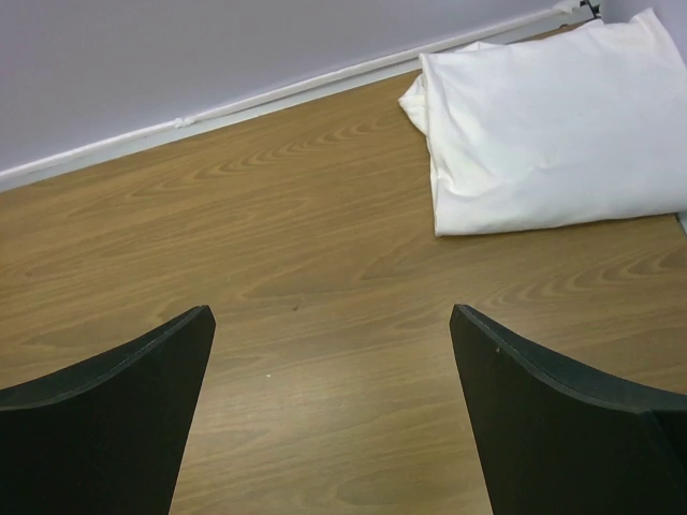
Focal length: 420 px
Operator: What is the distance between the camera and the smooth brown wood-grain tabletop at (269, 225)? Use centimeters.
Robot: 49.3
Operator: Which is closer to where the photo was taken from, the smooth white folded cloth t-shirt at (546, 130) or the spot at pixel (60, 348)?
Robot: smooth white folded cloth t-shirt at (546, 130)
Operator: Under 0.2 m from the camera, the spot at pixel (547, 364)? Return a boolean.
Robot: true
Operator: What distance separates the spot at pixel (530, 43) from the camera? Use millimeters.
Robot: 470
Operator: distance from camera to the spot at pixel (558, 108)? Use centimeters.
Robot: 43.0
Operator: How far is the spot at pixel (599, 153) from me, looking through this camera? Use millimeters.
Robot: 403
